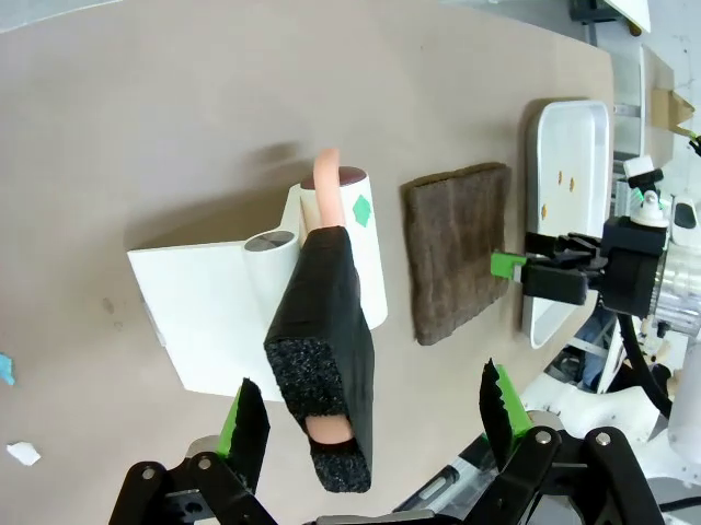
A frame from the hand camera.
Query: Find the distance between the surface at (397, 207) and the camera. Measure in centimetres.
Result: 33.1 centimetres
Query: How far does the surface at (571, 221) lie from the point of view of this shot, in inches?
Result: 23.8 inches
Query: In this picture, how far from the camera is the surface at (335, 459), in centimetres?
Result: 13.4 centimetres
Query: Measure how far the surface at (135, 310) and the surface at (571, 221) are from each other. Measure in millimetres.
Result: 645 millimetres
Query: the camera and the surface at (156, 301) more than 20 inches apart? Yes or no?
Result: no
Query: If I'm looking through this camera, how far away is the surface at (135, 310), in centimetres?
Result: 21.4 centimetres
